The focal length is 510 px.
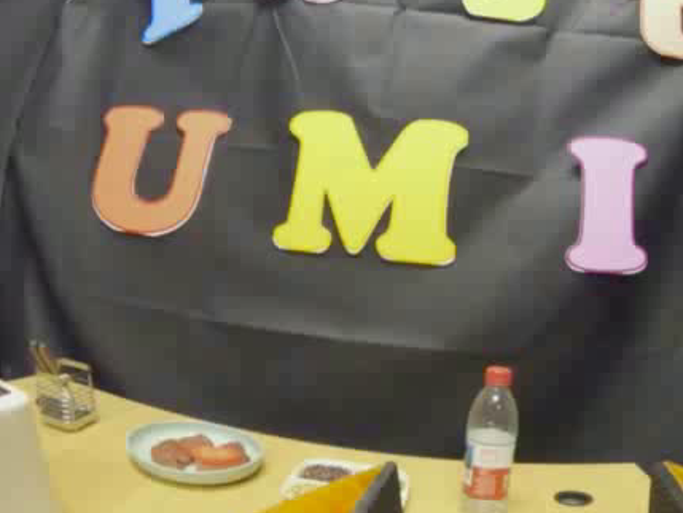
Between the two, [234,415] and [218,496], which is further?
[234,415]

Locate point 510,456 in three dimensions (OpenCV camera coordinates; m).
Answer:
(0.190, 0.290, 0.573)

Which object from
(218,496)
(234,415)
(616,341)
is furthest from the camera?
(234,415)

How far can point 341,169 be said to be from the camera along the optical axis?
100.1cm

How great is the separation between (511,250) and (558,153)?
0.794ft

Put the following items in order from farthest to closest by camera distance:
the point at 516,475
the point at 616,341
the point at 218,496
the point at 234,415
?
the point at 234,415 → the point at 616,341 → the point at 516,475 → the point at 218,496

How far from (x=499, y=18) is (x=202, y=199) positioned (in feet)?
2.491

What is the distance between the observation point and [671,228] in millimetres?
853

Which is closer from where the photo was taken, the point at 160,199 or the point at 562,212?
the point at 562,212

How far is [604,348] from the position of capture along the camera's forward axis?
88.0 cm

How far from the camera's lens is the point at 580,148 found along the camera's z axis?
0.902 meters

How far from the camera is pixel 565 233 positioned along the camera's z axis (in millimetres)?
901

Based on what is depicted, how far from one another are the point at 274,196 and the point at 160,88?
429 millimetres

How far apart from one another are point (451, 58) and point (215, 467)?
0.952m

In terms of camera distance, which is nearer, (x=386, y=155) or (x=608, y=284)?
(x=608, y=284)

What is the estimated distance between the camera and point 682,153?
838 mm

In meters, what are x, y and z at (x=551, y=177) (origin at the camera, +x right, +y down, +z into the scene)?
(0.398, -0.177, 0.917)

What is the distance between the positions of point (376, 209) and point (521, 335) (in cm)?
38.7

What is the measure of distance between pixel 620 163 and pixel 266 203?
711 millimetres

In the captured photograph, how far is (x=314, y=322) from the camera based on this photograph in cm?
97.8

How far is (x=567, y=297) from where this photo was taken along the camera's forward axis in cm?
89.3

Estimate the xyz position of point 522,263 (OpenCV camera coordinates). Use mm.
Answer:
(337, 16, 914)

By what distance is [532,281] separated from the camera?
0.907m
